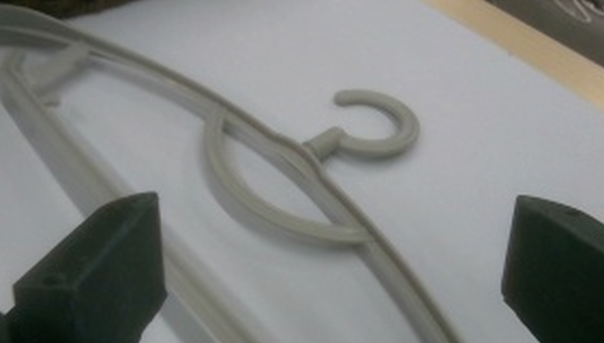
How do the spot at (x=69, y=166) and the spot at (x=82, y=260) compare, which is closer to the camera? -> the spot at (x=82, y=260)
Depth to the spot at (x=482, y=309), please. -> 214 mm
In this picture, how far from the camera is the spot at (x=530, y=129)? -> 306 mm
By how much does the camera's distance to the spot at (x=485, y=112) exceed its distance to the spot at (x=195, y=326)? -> 119 mm
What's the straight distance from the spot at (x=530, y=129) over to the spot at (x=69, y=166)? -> 279 mm
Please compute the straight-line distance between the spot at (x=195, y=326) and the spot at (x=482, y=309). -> 130 mm
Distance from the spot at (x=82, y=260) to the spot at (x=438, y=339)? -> 164 mm
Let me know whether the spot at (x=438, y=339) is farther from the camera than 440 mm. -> nope
